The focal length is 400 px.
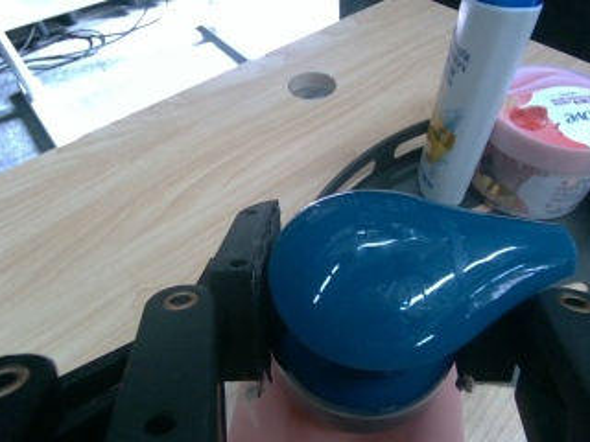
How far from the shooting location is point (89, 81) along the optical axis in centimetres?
154.3

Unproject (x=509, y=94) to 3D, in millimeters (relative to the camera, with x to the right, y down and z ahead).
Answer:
(149, -87, 268)

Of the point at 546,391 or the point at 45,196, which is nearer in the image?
the point at 546,391

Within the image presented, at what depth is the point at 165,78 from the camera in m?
1.53

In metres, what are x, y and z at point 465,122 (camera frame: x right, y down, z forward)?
(0.105, -0.061, 0.241)

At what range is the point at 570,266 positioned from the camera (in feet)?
0.24

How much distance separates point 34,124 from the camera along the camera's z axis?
140.8 centimetres

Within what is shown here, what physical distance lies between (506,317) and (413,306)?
2.4cm

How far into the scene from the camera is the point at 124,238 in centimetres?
30.1

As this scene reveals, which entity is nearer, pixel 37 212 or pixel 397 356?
pixel 397 356

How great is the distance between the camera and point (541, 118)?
9.87 inches

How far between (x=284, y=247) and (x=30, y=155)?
4.924ft

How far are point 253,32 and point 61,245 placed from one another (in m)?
1.63

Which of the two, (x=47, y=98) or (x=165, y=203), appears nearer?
(x=165, y=203)

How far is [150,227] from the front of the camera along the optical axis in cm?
30.6

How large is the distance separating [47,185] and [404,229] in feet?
1.15

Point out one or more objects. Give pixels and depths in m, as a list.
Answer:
- glossy blue teardrop cap [404, 275]: 0.069 m
- bottle [360, 418]: 0.078 m
- tall tube [474, 91]: 0.224 m
- pink jar [561, 139]: 0.239 m

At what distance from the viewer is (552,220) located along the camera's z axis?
0.939 feet
